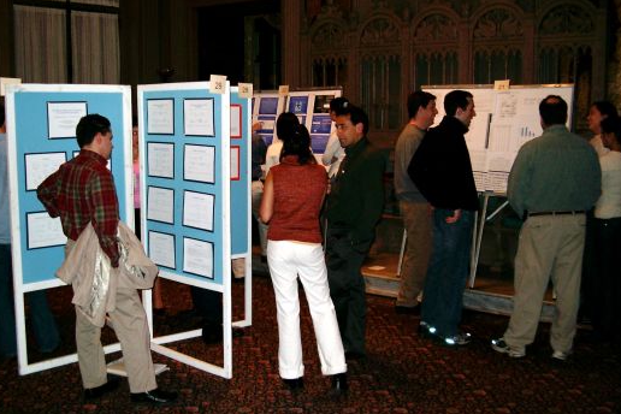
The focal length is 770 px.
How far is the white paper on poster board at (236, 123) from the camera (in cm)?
535.9
